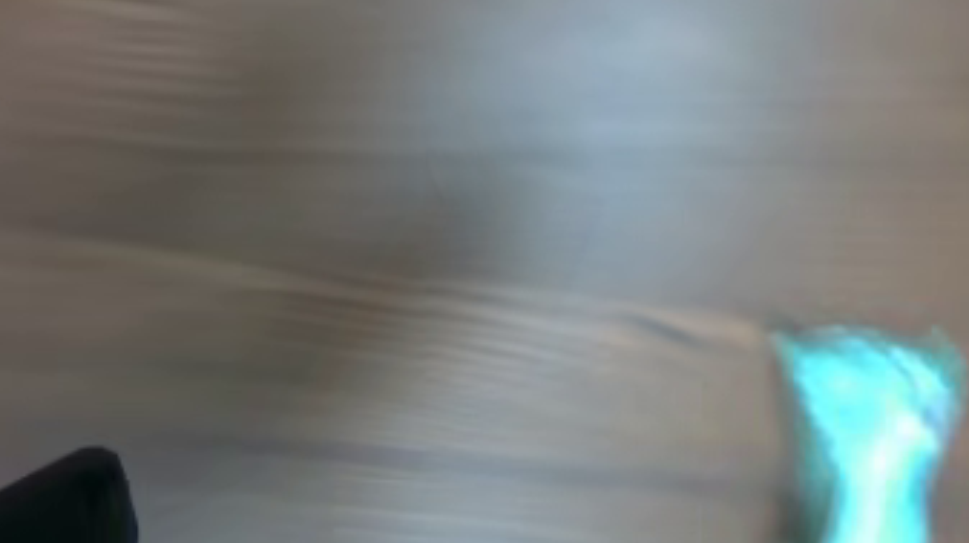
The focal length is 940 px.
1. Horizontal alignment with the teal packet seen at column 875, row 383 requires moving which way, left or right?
right
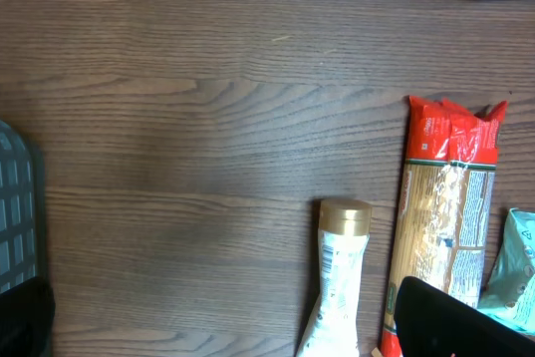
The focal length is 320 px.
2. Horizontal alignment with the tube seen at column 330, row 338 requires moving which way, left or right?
right
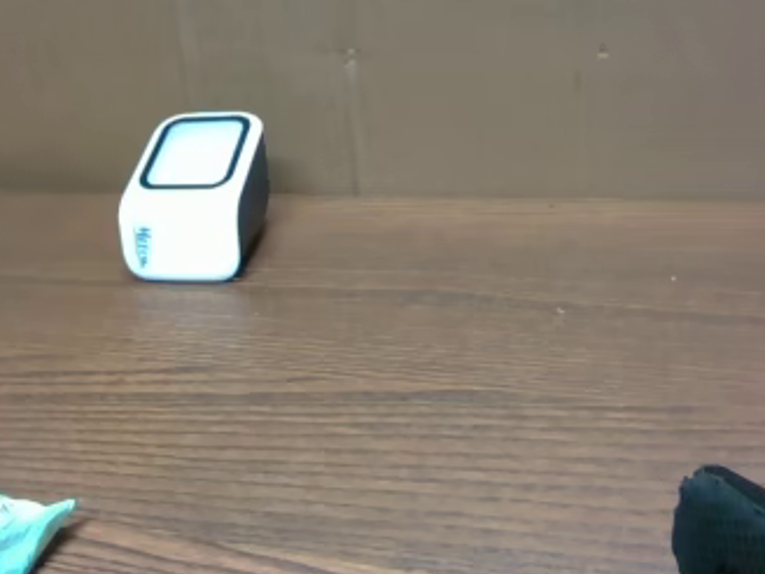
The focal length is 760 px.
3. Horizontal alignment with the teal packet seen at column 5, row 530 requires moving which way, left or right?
left
